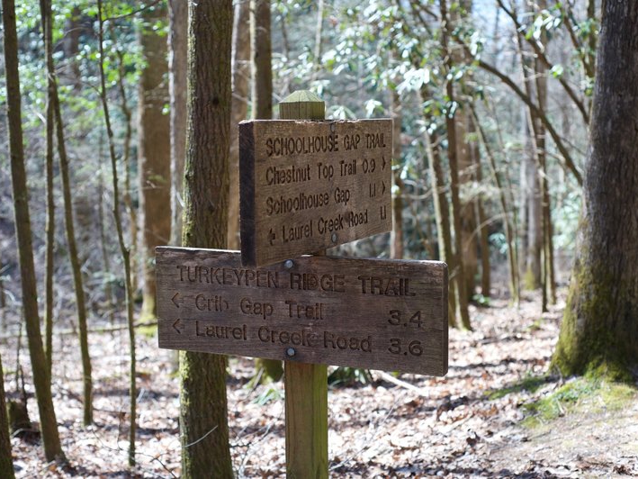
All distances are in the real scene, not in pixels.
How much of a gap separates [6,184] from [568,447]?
16363 millimetres

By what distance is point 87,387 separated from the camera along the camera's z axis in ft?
23.8

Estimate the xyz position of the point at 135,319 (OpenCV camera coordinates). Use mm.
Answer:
(-3722, 1615, 14584)

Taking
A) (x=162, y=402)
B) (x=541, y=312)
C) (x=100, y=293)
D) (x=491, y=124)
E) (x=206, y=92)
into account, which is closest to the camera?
(x=206, y=92)

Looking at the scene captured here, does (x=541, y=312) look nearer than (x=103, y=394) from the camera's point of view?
No

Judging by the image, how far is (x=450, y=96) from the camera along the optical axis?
10087mm

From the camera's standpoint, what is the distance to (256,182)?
2.64 metres

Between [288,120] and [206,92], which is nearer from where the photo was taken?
[288,120]

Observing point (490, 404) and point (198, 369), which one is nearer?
point (198, 369)

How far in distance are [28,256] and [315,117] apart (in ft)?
12.6

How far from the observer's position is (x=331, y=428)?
6613mm

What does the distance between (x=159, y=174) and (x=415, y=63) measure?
20.4 feet

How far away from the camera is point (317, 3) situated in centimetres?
1205

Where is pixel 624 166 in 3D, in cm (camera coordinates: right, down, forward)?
(240, -58, 566)

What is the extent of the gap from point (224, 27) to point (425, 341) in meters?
2.64

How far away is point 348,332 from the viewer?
9.50 ft

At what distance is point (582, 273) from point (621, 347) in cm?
66

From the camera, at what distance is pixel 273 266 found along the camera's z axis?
2.99 meters

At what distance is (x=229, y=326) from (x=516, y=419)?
3.25 m

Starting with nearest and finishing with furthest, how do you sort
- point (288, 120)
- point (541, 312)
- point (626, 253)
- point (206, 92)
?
point (288, 120)
point (206, 92)
point (626, 253)
point (541, 312)

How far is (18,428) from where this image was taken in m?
7.09

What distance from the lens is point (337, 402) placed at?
747 centimetres

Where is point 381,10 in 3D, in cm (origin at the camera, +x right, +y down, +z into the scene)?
(82, -299, 940)
